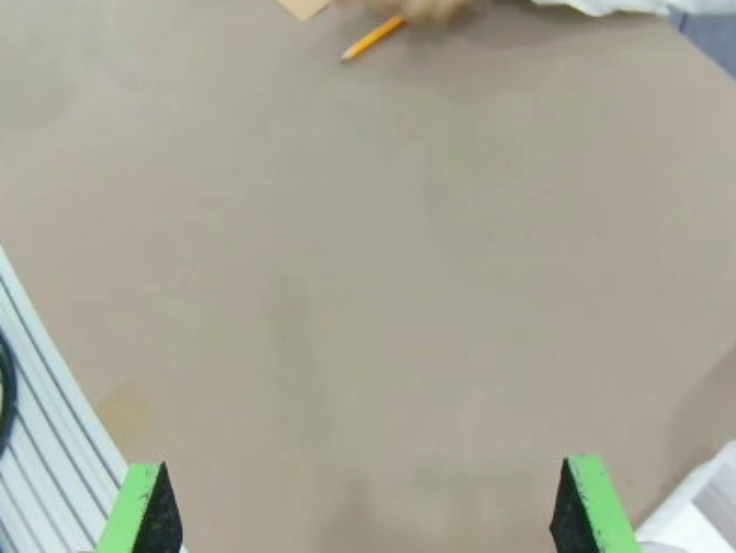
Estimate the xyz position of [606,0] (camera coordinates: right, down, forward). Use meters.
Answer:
(0.206, -0.240, 0.529)

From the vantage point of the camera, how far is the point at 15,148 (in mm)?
592

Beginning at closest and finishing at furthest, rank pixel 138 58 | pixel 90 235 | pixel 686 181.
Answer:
pixel 686 181
pixel 90 235
pixel 138 58

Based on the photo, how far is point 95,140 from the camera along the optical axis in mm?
580

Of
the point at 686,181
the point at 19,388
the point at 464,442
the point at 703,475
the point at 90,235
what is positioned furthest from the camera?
the point at 19,388

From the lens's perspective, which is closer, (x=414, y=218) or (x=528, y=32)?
(x=414, y=218)

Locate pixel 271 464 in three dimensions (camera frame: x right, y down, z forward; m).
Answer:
(-0.070, 0.135, 0.471)

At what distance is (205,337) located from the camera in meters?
0.507

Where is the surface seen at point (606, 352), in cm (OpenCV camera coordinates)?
(17.2, 5.5, 46.8)

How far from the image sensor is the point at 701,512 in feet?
1.384

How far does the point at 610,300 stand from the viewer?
1.573 feet

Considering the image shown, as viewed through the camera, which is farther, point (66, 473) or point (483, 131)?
point (66, 473)

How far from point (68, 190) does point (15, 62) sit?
0.195 m

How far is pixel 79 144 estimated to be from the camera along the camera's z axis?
582 mm

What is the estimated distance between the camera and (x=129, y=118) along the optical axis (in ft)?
1.909

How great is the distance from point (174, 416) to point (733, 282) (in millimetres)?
441

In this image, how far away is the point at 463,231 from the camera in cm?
50.9

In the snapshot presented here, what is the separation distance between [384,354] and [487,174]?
0.536ft

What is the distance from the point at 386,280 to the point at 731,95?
346 mm

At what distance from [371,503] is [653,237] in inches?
11.42

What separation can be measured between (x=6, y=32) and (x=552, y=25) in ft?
1.892

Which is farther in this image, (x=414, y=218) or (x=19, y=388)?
(x=19, y=388)

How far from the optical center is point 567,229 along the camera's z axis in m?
0.500
